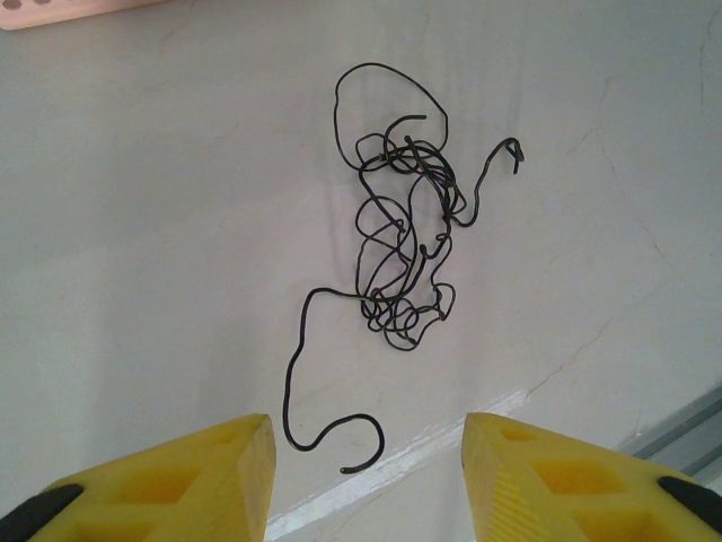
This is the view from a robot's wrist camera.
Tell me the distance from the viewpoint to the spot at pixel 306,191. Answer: ~28.8 centimeters
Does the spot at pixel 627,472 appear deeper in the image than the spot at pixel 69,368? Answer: no
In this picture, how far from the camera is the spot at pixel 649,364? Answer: ~33.8 centimeters
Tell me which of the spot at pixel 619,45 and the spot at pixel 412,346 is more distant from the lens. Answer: the spot at pixel 619,45
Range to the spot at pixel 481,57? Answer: ~33.9 centimeters
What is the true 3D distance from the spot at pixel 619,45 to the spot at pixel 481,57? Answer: ~13.9 centimeters
